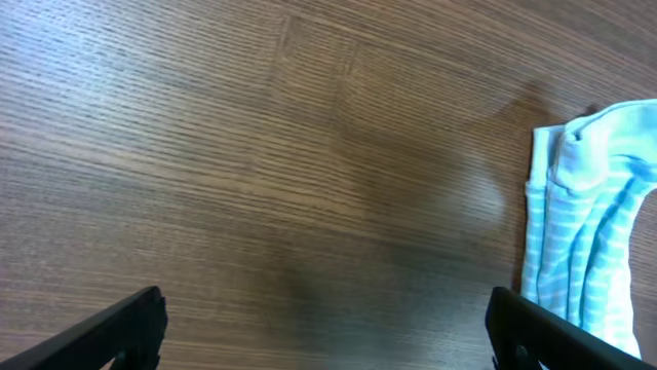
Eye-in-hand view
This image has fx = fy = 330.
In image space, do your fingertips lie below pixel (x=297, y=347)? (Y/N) N
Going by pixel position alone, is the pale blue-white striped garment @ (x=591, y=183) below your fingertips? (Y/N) N
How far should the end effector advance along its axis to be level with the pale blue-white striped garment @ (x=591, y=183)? 10.1 centimeters
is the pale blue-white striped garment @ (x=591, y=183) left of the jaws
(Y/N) N
